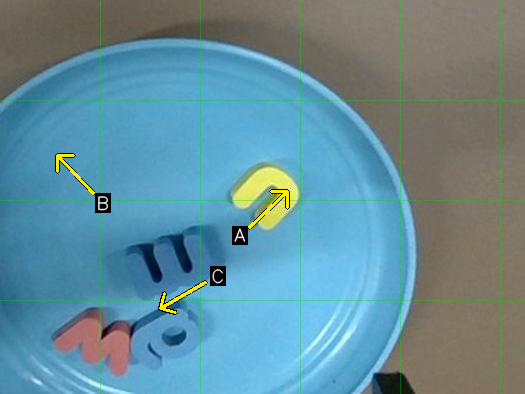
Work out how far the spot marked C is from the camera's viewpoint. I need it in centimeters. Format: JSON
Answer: {"result_cm": 28.7}
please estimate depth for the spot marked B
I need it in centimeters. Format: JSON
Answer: {"result_cm": 25.5}
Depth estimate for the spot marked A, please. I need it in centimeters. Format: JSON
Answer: {"result_cm": 26.4}
